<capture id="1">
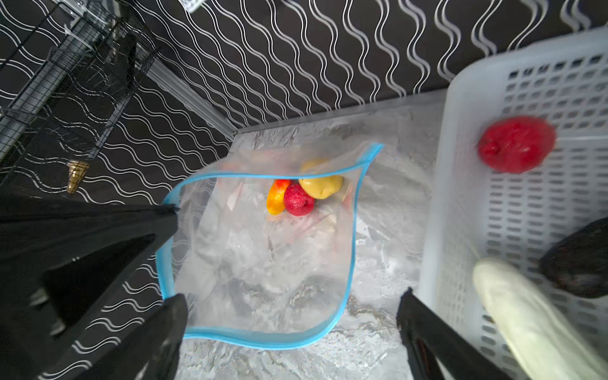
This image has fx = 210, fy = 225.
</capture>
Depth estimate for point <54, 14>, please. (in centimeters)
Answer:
43.0 centimetres
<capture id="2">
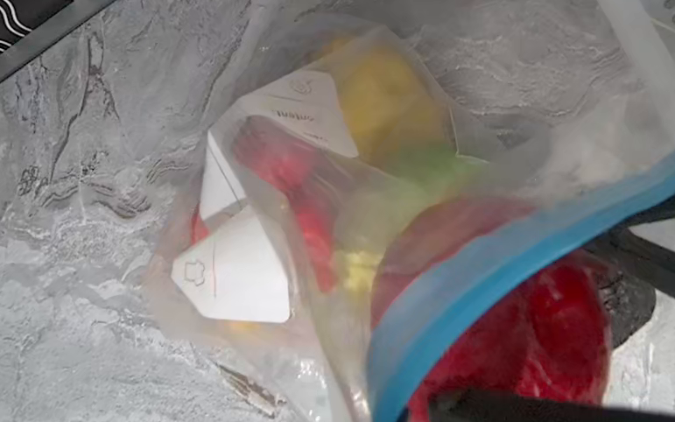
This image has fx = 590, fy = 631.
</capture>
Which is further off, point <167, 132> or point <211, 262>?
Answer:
Point <167, 132>
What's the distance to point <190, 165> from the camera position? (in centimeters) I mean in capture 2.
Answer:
42.5 centimetres
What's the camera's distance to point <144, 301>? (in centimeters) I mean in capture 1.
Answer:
57.3 centimetres
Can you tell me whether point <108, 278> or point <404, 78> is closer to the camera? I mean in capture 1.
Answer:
Point <108, 278>
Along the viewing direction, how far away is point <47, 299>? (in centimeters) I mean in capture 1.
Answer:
10.0 centimetres
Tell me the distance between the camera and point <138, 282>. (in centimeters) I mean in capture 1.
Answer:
56.2 centimetres
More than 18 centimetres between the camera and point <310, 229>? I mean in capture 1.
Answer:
Yes
